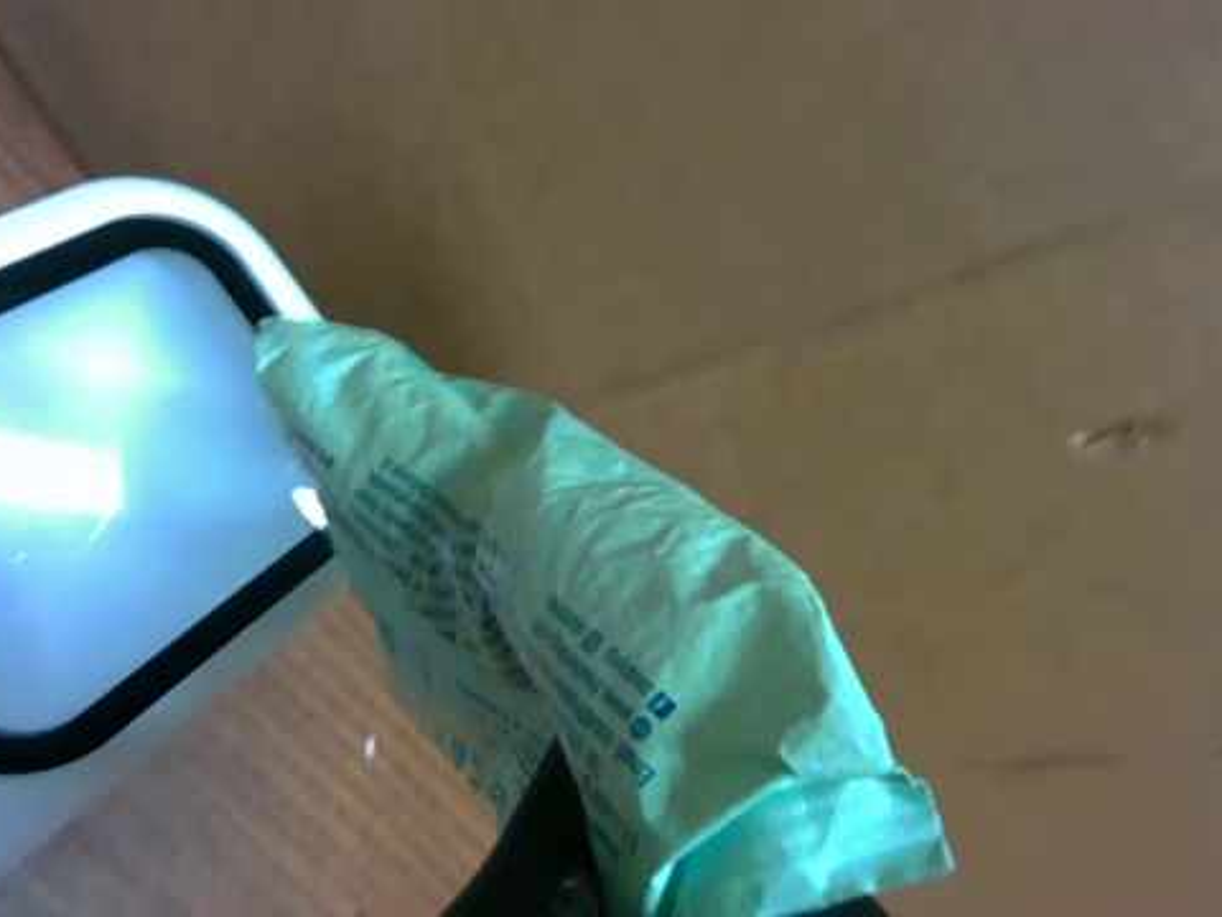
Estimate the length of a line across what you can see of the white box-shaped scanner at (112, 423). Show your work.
Real span ≈ 10.5 cm
Opposite edges: (112, 182), (112, 783)
Apparent span = 783 - 182 = 601 px
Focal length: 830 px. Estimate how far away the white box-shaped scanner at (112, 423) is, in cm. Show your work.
Distance from the camera = focal length · real span / apparent span = 830 · 10.5 / 601 = 14.5 cm
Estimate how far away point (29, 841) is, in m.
0.13
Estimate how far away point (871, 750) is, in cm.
7.1
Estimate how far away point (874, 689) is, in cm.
23.6
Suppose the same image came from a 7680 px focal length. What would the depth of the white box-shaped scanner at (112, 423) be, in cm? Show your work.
Distance from the camera = focal length · real span / apparent span = 7680 · 10.5 / 601 = 134.2 cm
